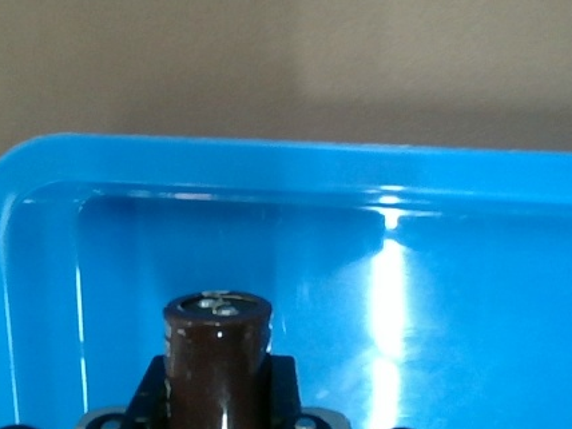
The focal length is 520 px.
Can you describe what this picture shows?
A dark brown cylindrical part, which looks like a capacitor, is between black gripper fingers in front of a shiny blue tray on a brownish surface.
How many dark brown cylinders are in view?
Just one
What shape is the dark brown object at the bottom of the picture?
It is a cylinder.
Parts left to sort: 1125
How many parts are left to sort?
There are 1125 parts left to sort.
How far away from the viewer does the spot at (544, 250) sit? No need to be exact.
around 184 mm
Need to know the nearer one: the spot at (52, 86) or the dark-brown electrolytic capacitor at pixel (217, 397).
the dark-brown electrolytic capacitor at pixel (217, 397)
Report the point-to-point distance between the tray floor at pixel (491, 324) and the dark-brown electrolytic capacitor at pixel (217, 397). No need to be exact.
around 110 mm
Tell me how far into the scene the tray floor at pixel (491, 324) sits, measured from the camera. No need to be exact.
around 191 mm
